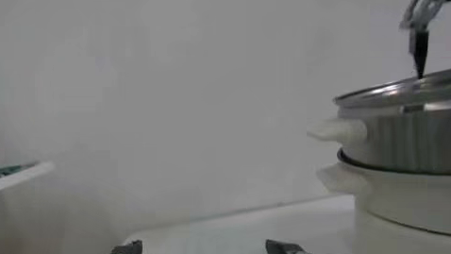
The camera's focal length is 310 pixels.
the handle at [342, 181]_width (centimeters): 3
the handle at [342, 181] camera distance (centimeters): 35
